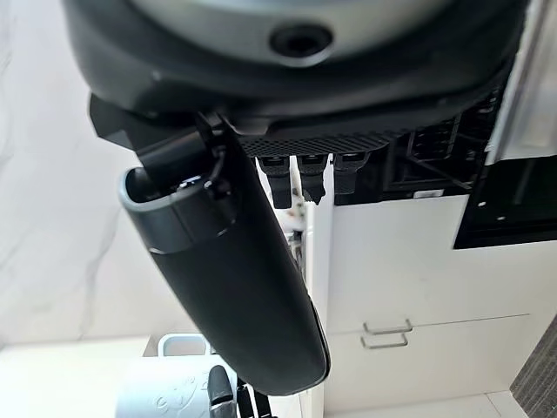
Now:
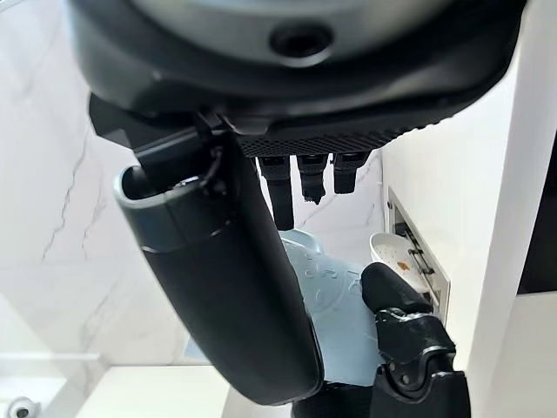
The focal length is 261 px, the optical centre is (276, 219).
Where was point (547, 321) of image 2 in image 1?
[352, 230]
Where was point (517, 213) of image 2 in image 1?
hidden
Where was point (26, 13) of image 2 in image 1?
out of view
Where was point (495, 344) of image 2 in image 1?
[317, 246]
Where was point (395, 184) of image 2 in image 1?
hidden
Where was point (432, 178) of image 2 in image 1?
hidden
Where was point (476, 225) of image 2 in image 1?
hidden
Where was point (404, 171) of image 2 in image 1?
hidden
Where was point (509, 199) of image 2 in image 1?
hidden
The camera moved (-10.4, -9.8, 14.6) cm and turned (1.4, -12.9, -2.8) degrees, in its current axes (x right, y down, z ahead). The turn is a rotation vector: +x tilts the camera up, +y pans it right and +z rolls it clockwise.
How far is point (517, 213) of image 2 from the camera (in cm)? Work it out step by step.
Match in image 1: hidden, so can't triangulate
Depth by eye ≈ 26.2 cm
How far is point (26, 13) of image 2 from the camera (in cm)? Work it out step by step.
Match in image 1: out of view, so can't triangulate
Depth by eye ≈ 69.4 cm
